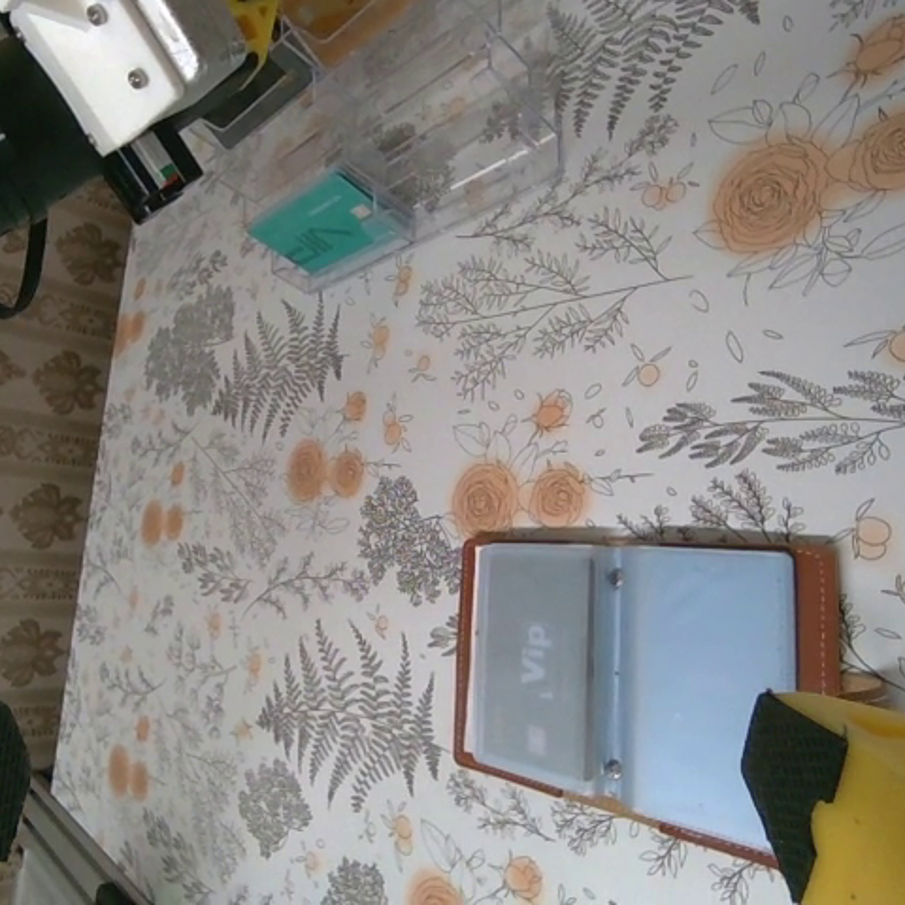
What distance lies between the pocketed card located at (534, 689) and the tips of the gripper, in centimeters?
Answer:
About 22.9 centimeters
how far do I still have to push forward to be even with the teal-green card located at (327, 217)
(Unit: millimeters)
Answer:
About 359 millimeters
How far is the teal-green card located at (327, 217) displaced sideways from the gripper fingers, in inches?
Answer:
1.1 inches to the left
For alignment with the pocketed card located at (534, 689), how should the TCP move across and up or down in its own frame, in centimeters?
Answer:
6.5 centimeters to the right, 14.6 centimeters down
